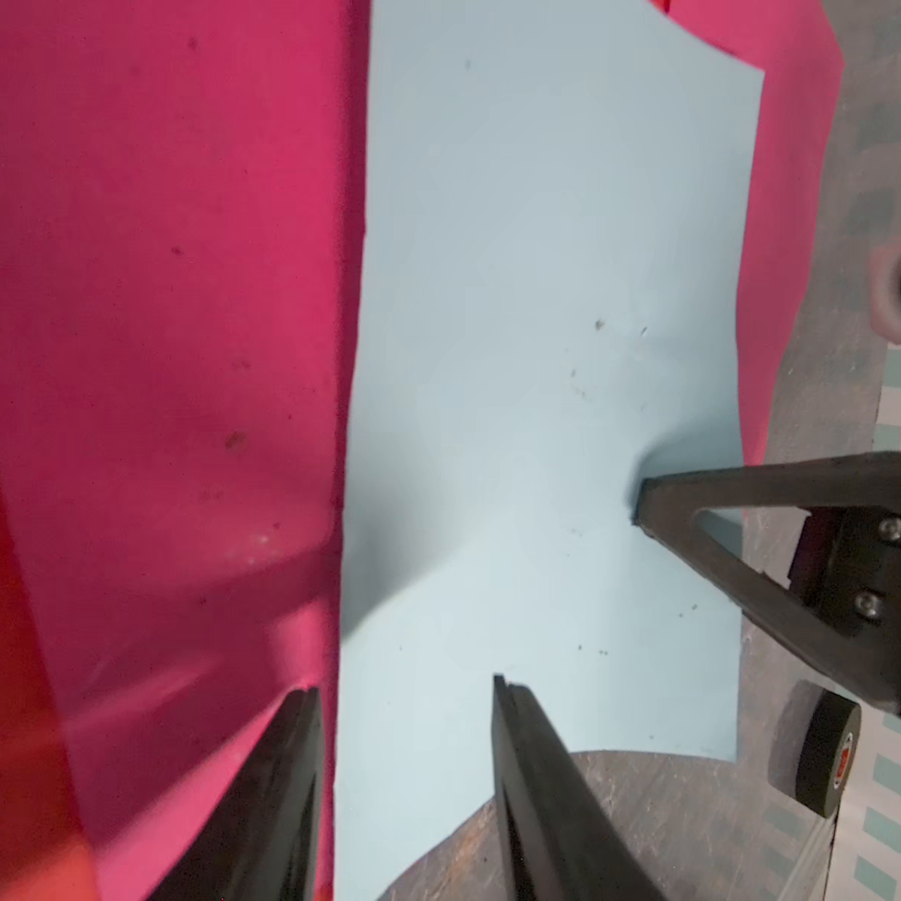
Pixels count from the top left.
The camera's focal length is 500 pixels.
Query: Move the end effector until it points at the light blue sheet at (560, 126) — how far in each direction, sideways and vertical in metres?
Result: Shift 0.04 meters to the right and 0.10 meters up.
